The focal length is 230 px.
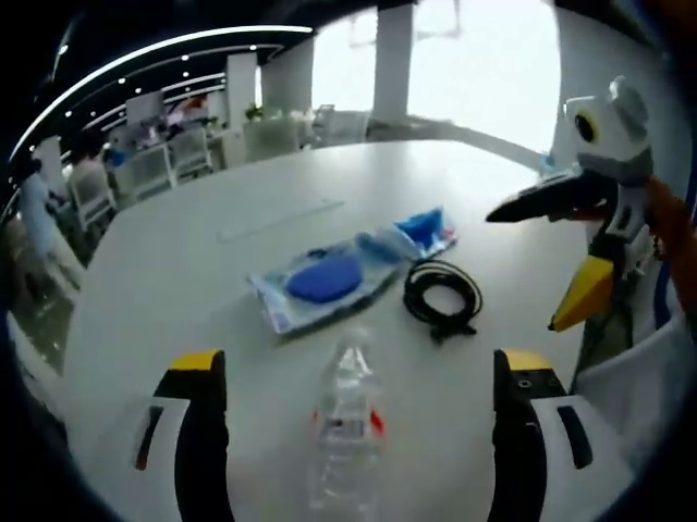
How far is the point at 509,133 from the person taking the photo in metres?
1.601

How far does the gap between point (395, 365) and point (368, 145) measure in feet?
3.846

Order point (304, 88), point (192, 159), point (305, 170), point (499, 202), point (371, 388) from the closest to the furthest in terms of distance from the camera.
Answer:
1. point (371, 388)
2. point (499, 202)
3. point (305, 170)
4. point (192, 159)
5. point (304, 88)

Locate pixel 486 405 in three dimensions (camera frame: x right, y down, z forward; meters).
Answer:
(0.134, 0.156, 0.175)

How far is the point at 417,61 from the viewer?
190.8 centimetres

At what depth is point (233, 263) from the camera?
34.4 cm

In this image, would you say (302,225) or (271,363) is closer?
(271,363)

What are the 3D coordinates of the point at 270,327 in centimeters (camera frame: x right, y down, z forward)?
(-10.4, 8.7, 25.4)

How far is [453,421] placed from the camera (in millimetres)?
167

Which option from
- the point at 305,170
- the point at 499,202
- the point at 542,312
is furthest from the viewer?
the point at 305,170

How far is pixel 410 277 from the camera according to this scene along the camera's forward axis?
11.91 inches

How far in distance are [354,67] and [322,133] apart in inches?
57.30

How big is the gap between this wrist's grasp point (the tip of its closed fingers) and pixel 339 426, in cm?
7.0

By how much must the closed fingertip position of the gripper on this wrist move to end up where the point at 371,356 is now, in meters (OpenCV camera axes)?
(0.018, 0.058, 0.107)

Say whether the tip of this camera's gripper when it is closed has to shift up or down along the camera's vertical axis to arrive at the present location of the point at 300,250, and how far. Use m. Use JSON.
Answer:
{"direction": "up", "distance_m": 0.058}

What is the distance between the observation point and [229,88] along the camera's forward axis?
3472 mm

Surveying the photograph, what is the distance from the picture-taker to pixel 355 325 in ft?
0.869

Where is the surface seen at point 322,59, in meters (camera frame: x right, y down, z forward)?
(-0.611, -3.475, 2.959)

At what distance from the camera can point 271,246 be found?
0.386 metres

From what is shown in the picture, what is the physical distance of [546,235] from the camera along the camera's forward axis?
0.472m

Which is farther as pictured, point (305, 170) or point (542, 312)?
point (305, 170)

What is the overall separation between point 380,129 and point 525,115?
1630mm

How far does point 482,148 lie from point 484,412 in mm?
2372

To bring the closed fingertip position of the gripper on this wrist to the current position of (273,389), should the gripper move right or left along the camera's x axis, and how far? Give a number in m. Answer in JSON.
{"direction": "left", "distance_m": 0.081}

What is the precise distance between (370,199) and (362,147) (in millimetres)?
683

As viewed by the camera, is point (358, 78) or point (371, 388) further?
point (358, 78)

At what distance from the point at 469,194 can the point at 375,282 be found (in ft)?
1.693
